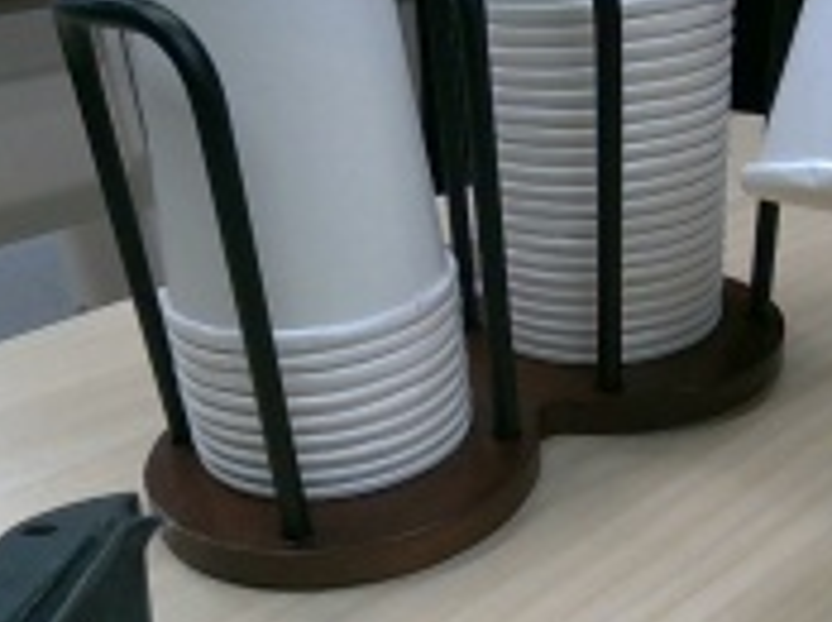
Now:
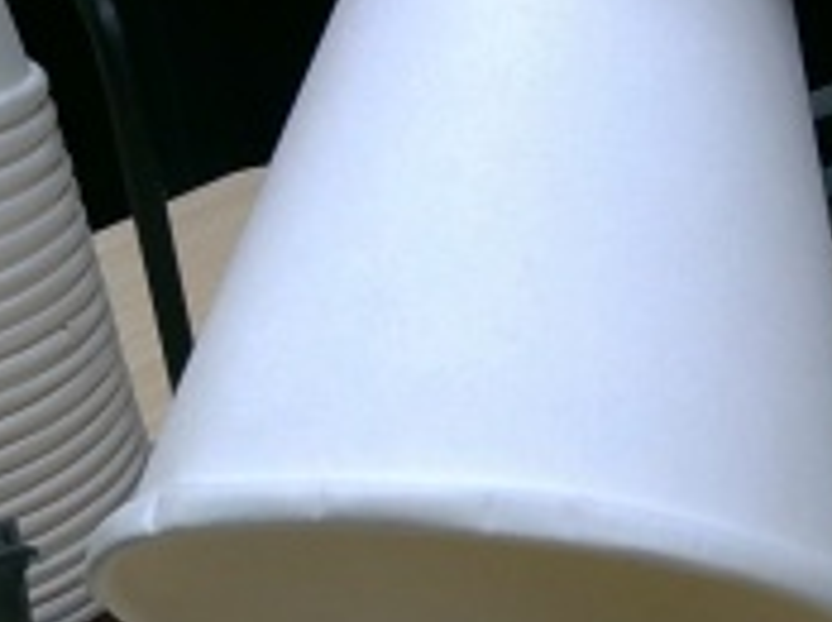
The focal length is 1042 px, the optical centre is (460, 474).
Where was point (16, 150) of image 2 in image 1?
[722, 14]
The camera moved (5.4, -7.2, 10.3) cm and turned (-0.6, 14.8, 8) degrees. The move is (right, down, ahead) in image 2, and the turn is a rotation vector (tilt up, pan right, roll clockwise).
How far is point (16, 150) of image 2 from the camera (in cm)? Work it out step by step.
In image 1: (722, 14)
Lens distortion: small
Without the rotation = (722, 14) rotated by (0.6, -14.8, -8) degrees = (383, -1)
Parallax in x = 383 - 16 = 367 px
Pixels from centre = 383 - 460 = -77 px
Depth = (focal length · move right - pixels from centre · move ahead) / parallax = (1042 · 5.4 - (-77) · 10.3) / 367 = (5626.8 - (-793.1)) / 367 = 6419.9 / 367 = 17.5 cm
